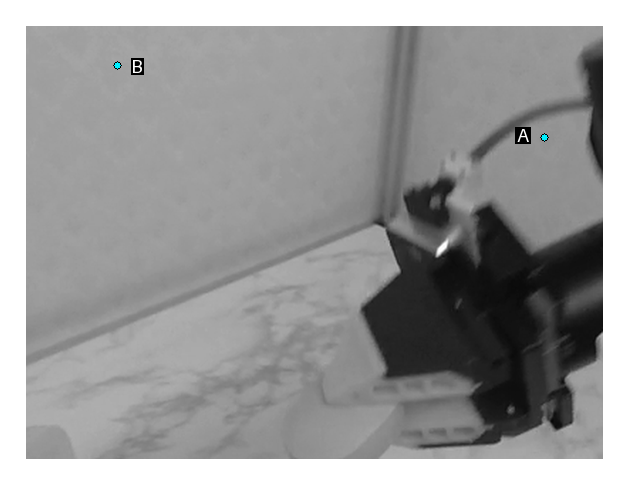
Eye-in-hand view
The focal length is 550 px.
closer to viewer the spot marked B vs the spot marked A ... spot marked B
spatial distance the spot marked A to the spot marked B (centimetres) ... 52.7
